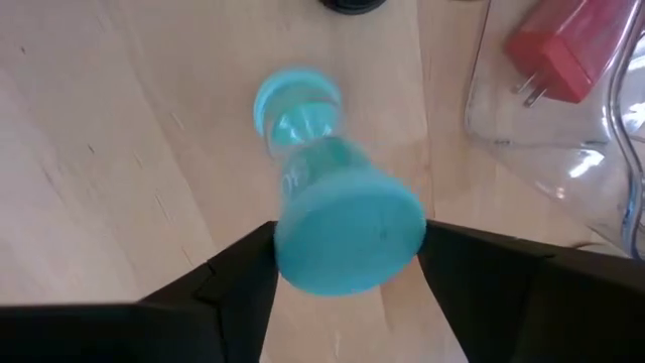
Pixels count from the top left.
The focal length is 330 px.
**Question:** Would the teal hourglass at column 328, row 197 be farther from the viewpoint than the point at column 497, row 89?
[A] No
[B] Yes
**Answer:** [A] No

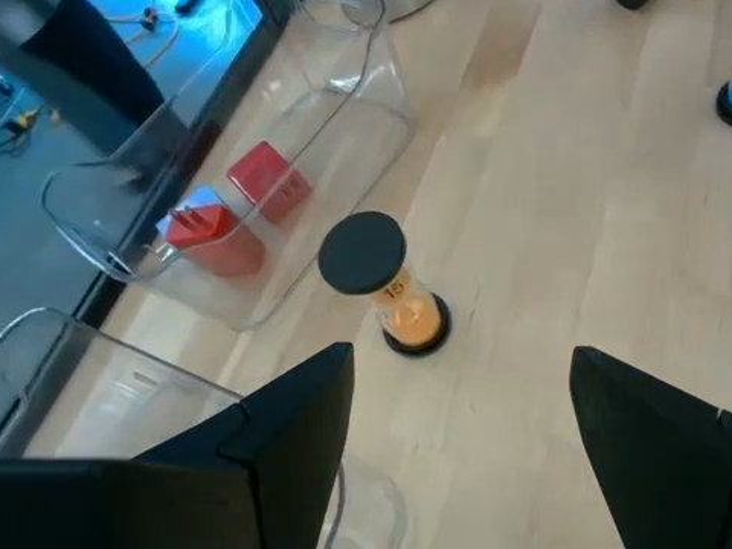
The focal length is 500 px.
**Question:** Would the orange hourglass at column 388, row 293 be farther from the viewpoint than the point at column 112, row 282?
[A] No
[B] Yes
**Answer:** [A] No

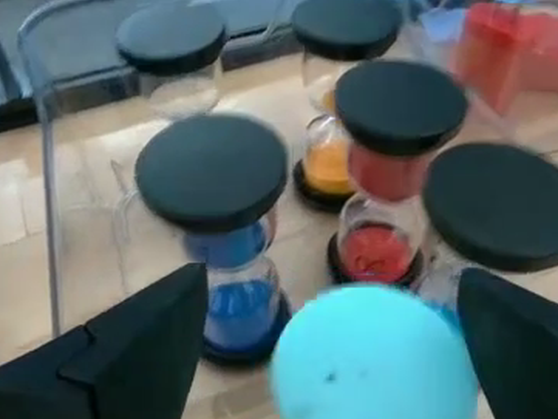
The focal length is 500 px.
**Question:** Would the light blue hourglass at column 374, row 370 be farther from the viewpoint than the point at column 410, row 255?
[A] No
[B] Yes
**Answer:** [A] No

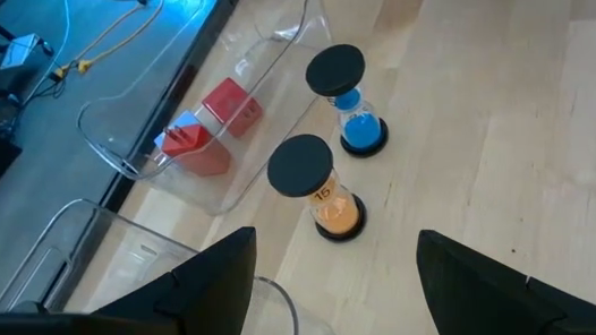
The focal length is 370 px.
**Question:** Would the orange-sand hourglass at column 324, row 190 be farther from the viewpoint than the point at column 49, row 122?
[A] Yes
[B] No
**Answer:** [B] No

